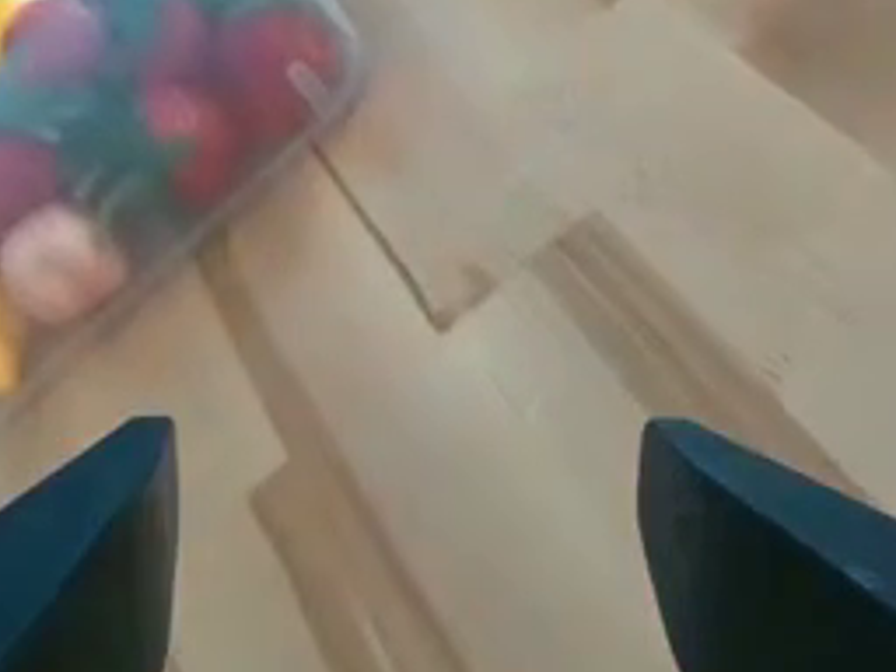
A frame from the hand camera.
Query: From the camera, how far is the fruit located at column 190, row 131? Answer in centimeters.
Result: About 28.7 cm.
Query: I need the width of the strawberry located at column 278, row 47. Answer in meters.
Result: Something like 0.033 m.
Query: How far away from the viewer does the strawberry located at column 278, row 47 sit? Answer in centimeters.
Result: It's roughly 28.7 cm from the lens.
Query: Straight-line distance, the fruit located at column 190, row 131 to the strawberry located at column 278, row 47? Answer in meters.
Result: roughly 0.030 m
